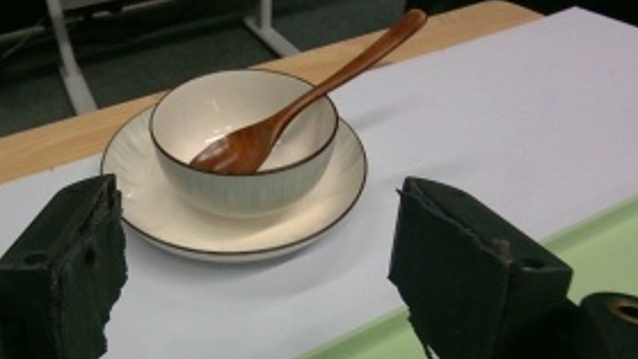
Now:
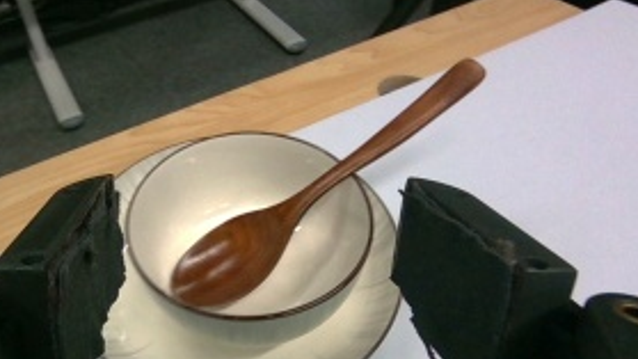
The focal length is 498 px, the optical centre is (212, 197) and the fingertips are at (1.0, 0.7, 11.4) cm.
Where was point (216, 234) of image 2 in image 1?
[220, 142]
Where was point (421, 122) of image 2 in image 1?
[381, 55]
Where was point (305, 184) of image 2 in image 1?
[288, 102]
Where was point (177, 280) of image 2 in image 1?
[193, 166]
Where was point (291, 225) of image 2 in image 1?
[277, 131]
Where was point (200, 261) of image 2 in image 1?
[209, 158]
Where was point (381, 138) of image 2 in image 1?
[348, 69]
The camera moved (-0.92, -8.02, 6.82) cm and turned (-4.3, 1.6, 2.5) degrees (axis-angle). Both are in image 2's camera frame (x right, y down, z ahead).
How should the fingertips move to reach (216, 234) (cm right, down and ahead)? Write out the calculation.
Match in image 1: (220, 142)
Lens distortion: small
Without the rotation = (220, 142) rotated by (4.3, -1.6, -2.5) degrees = (203, 104)
Disparity in y = 104 - 234 = -130 px
Pixels from centre = 104 - 197 = -93 px
Depth = (focal length * move down - pixels from centre * move ahead) / disparity = (498 * (-8.02) - (-93) * 6.82) / (-130) = (-3993.96 - (-634.26)) / (-130) = -3359.7 / (-130) = 25.8 cm
Right of the camera = (x - centre x) * depth / focal length = (216 - 212) * 25.8 / 498 = 0.2 cm
Down from the camera = (y - centre y) * depth / focal length = (234 - 197) * 25.8 / 498 = 1.9 cm
Offset = (right, down, depth) - fingertips = (0.2, 1.9, 25.8) - (1.0, 0.7, 11.4) = (-0.8, 1.2, 14.4) cm
Would closing now pinch that exact spot? no
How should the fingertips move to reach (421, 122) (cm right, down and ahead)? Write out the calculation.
Match in image 1: (381, 55)
Lens distortion: small
Without the rotation = (381, 55) rotated by (4.3, -1.6, -2.5) degrees = (362, 8)
Disparity in y = 8 - 122 = -114 px
Pixels from centre = 8 - 197 = -189 px
Depth = (focal length * move down - pixels from centre * move ahead) / disparity = (498 * (-8.02) - (-189) * 6.82) / (-114) = (-3993.96 - (-1288.98)) / (-114) = -2704.98 / (-114) = 23.7 cm
Right of the camera = (x - centre x) * depth / focal length = (421 - 212) * 23.7 / 498 = 9.9 cm
Down from the camera = (y - centre y) * depth / focal length = (122 - 197) * 23.7 / 498 = -3.6 cm
Offset = (right, down, depth) - fingertips = (9.9, -3.6, 23.7) - (1.0, 0.7, 11.4) = (8.9, -4.3, 12.3) cm
Would closing now pinch that exact spot? no
